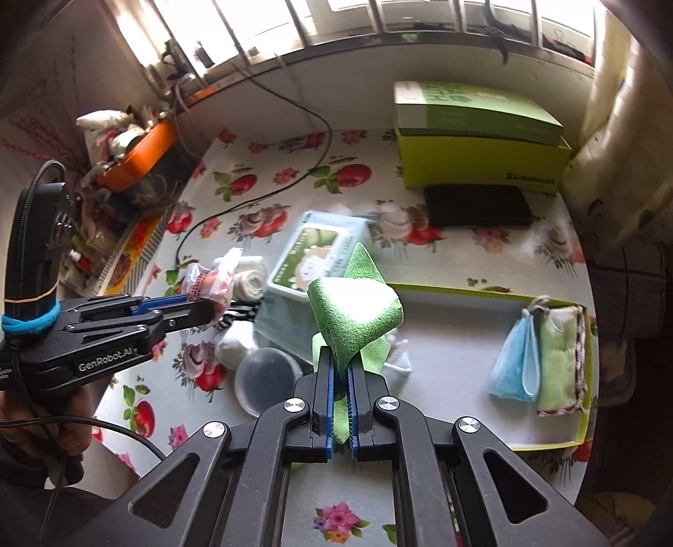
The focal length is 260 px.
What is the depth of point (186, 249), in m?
0.467
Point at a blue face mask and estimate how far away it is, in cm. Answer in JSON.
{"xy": [515, 377], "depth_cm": 19.3}
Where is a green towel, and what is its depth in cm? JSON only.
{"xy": [356, 308], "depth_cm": 11.7}
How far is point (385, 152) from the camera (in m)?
0.440
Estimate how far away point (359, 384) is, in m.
0.091
